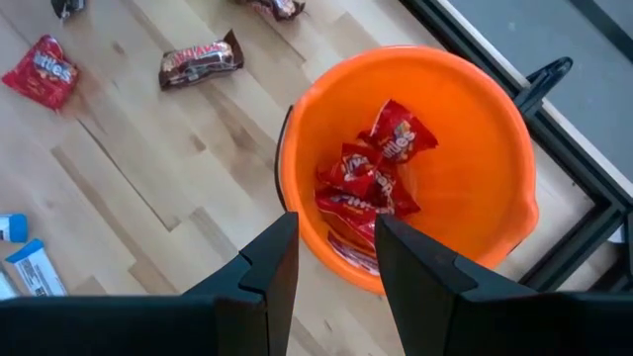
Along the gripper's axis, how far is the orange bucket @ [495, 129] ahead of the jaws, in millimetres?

128

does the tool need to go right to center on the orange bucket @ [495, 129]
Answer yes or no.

yes

